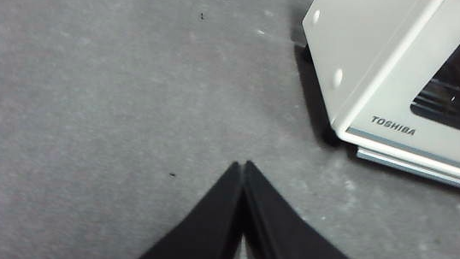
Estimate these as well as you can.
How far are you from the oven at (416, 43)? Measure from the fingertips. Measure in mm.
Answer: 205
